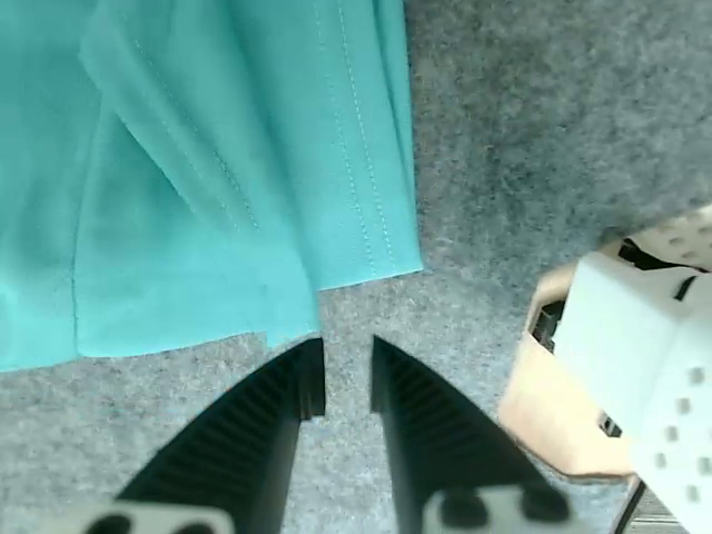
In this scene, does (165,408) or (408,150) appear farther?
(165,408)

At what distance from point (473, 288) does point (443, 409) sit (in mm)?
90

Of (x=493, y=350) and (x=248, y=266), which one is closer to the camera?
(x=248, y=266)

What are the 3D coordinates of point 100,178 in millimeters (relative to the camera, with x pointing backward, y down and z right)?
(-152, -27, -76)

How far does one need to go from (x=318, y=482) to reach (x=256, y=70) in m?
0.170

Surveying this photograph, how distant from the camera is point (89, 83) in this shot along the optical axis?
0.146 metres

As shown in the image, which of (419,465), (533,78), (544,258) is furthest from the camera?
(544,258)

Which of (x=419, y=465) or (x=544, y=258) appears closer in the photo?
(x=419, y=465)

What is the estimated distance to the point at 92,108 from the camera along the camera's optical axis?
14.9 centimetres

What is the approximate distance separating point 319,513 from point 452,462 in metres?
0.165

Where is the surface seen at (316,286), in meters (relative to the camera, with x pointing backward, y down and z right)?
(-0.183, 0.007, -0.014)

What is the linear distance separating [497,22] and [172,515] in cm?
15.5

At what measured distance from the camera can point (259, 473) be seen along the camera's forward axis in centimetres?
8.7

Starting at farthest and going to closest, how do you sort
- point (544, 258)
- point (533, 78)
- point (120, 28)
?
point (544, 258)
point (533, 78)
point (120, 28)

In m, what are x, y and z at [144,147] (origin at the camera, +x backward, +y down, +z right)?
(-0.150, -0.036, -0.063)

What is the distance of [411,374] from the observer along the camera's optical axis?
118 mm

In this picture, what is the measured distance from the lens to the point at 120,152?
15.1cm

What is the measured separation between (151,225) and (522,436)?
176 mm

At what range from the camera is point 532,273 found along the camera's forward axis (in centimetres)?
18.5

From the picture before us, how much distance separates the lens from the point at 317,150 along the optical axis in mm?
163

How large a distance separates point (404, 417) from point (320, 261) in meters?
0.087

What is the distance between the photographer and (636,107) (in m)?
0.168

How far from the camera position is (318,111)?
158mm
